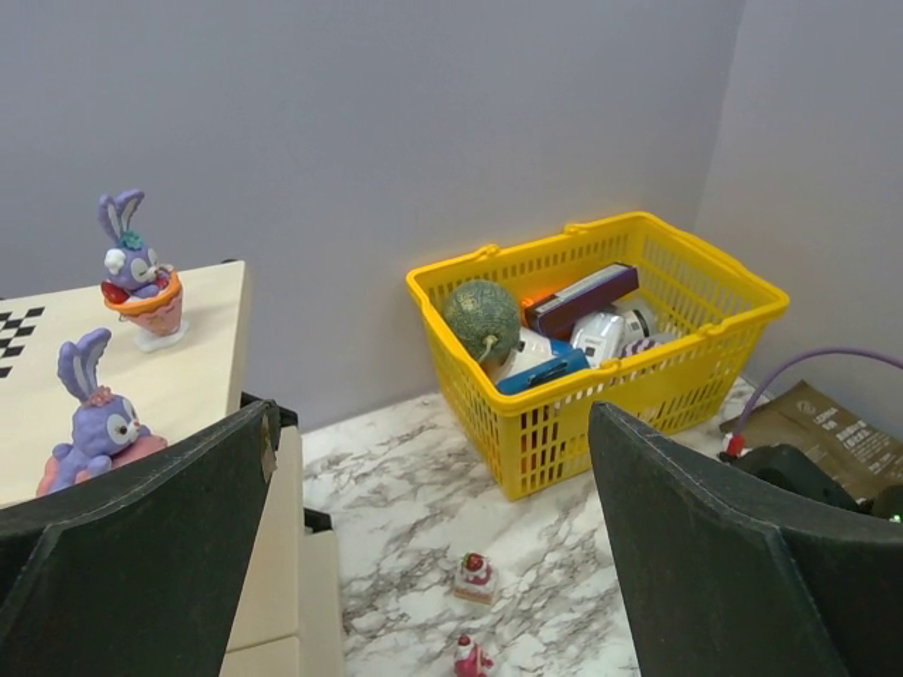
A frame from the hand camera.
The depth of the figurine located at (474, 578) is 65 cm.
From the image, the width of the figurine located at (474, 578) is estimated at 5 cm.
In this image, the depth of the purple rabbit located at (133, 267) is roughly 36 cm.
